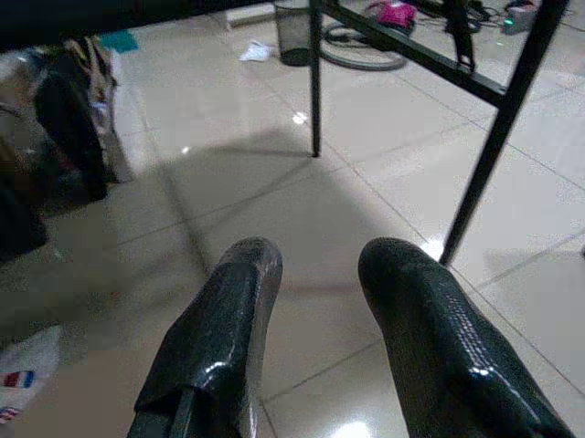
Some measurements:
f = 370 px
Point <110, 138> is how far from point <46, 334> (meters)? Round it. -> 0.55 m
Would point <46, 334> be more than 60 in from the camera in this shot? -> No.
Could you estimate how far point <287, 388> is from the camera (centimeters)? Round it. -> I'd say 74 cm.
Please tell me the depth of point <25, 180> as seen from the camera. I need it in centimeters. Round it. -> 102 cm from the camera.
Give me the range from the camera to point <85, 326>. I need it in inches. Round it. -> The camera is 33 in from point <85, 326>.
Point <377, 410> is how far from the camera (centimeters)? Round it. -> I'd say 70 cm.
